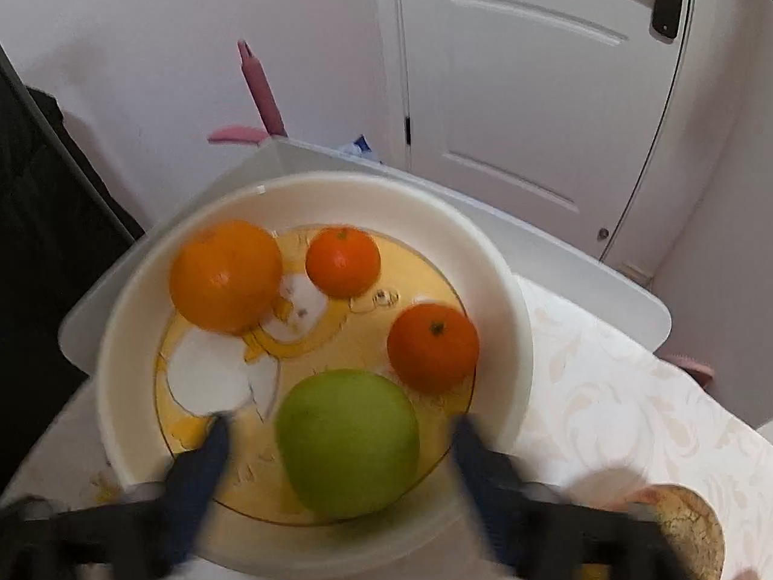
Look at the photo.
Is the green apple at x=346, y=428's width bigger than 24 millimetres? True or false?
true
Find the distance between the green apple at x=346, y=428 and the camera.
4.3 inches
